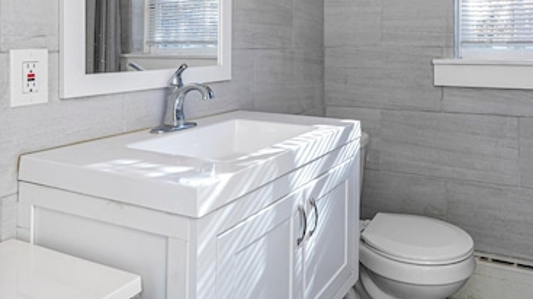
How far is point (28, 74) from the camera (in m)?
1.122
